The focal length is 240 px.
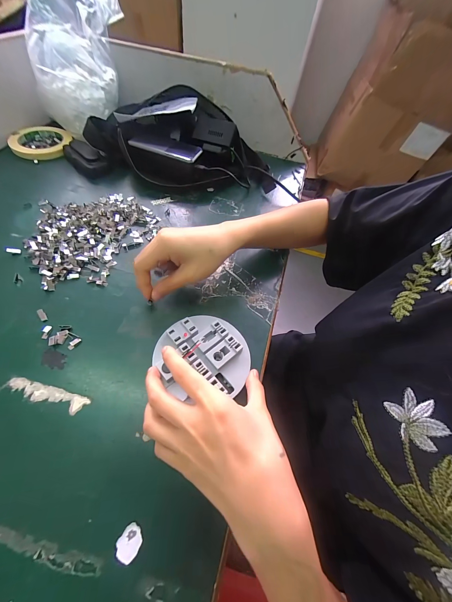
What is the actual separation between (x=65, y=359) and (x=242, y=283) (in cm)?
22.9

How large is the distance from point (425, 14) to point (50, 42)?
1.21 m

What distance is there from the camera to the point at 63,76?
412 millimetres

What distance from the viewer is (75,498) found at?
7.62 inches

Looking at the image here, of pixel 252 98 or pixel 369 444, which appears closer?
pixel 369 444

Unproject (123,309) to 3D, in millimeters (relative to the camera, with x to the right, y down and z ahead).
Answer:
(-128, 11, 294)

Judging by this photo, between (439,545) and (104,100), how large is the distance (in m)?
0.71

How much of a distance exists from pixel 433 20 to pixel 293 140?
3.020ft

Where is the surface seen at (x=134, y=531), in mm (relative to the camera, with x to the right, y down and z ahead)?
(-73, 184, 188)

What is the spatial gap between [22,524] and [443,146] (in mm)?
1693

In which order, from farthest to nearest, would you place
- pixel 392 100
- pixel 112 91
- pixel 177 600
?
pixel 392 100, pixel 112 91, pixel 177 600

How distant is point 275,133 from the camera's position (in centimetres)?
50.4

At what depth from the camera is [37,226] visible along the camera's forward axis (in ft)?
1.15

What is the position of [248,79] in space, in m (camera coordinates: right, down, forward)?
(0.042, -0.423, 0.450)

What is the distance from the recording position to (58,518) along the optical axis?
18.6cm

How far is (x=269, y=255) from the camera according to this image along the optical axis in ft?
1.23

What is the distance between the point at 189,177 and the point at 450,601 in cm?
53.8

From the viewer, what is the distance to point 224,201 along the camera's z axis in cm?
43.2

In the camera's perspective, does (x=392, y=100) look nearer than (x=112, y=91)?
No

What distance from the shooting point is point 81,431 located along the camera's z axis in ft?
0.72

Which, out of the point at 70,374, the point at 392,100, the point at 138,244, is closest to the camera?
the point at 70,374

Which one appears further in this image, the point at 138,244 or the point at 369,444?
the point at 138,244

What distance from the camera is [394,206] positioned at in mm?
267
